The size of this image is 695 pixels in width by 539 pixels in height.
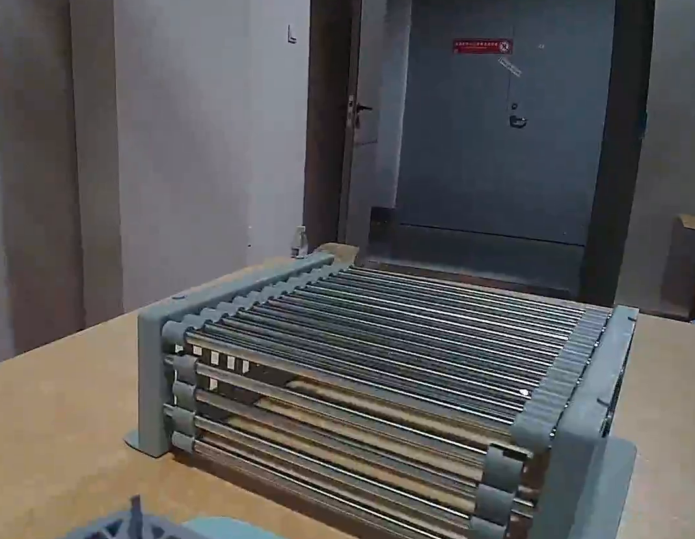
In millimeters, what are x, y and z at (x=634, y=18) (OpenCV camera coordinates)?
(1362, -1164, 3200)

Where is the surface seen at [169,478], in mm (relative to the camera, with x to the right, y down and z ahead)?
(-93, 115, 333)

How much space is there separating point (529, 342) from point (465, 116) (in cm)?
563.6

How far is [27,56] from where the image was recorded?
1766 mm

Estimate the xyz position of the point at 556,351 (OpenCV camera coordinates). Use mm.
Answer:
(110, 42, 356)

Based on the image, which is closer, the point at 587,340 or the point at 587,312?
the point at 587,340

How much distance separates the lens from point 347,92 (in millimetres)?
4172

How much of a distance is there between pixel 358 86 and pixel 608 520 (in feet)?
11.77

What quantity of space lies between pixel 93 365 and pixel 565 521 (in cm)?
35.7

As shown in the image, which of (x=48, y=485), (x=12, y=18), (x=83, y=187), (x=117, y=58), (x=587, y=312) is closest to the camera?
(x=48, y=485)

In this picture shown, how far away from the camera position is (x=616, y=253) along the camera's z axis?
331.6 centimetres

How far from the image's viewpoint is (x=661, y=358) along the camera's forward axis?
0.63 metres

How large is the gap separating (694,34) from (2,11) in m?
3.52

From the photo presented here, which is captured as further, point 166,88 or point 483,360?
point 166,88

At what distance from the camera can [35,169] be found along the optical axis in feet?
6.03

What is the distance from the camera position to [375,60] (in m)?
3.93

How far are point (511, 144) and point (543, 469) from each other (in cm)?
563.1

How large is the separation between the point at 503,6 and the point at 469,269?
2.21 meters

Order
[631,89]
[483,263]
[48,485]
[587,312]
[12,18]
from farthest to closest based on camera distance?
[483,263] > [631,89] > [12,18] > [587,312] > [48,485]

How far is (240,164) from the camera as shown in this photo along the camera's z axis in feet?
8.80

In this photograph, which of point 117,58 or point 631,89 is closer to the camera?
point 117,58

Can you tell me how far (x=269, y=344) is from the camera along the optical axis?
32.7 cm

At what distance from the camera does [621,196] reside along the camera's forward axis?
3.30 meters
